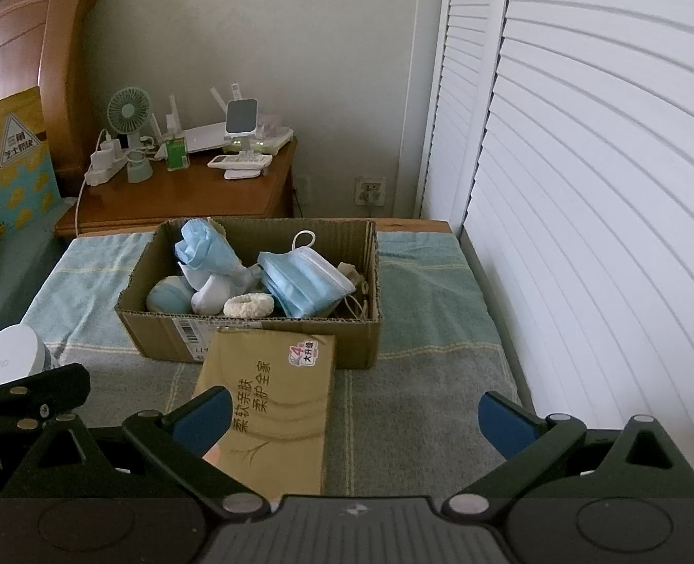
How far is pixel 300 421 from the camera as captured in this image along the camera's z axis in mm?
226

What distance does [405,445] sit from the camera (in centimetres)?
27.1

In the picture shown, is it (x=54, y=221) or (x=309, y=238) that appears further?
(x=54, y=221)

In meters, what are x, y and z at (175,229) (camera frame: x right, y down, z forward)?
(-0.185, -0.058, 0.383)

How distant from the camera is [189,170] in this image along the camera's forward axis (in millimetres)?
765

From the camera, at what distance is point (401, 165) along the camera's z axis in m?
0.994

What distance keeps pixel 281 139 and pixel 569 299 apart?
728mm

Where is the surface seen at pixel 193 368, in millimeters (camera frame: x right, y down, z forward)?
(-140, 76, 323)

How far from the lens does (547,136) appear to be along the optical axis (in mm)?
291

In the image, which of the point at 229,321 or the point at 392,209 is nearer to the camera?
the point at 229,321

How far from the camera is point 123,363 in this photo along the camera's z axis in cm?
32.3

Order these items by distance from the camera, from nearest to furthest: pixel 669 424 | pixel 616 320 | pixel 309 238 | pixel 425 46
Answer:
pixel 669 424, pixel 616 320, pixel 309 238, pixel 425 46

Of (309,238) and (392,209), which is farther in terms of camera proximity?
(392,209)

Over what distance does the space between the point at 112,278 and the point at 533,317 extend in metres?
0.474

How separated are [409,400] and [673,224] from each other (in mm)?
235

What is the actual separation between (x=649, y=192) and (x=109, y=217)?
789mm

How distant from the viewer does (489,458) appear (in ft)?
0.850

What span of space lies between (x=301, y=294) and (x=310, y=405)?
9.7cm

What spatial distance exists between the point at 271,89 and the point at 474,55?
20.35 inches

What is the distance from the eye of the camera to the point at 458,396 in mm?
300

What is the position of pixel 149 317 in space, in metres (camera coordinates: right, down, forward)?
(-0.160, 0.027, 0.283)

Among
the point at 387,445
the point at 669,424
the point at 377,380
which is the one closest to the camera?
the point at 669,424

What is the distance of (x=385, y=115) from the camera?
35.76 inches
